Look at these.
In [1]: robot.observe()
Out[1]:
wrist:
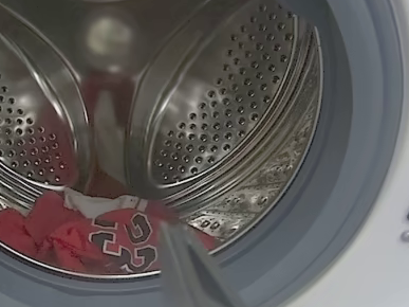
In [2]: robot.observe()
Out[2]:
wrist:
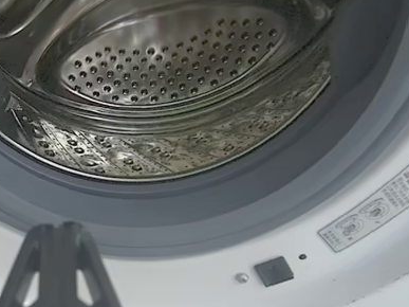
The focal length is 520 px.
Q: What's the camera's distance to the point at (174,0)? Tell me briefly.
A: 69.3 centimeters from the camera.
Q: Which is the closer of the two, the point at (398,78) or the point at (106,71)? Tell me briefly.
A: The point at (398,78), I think.
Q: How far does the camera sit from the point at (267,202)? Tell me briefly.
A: Somewhere near 37.5 centimeters.
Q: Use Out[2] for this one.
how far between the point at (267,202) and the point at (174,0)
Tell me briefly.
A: Estimated: 39.9 centimeters.
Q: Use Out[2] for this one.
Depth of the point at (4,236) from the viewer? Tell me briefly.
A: I'd say 37.8 centimeters.
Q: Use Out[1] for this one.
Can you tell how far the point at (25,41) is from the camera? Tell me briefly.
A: Somewhere near 66.3 centimeters.
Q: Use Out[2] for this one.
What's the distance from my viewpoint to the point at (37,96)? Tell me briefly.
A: It's roughly 71.7 centimeters from the lens.
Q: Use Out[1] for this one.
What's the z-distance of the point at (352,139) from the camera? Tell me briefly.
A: 35.4 centimeters.
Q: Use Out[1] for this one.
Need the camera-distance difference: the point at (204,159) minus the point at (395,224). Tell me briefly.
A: The point at (204,159) sits 40.1 centimeters further back.
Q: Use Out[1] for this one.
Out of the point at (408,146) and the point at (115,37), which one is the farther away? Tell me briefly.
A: The point at (115,37) is the farther one.
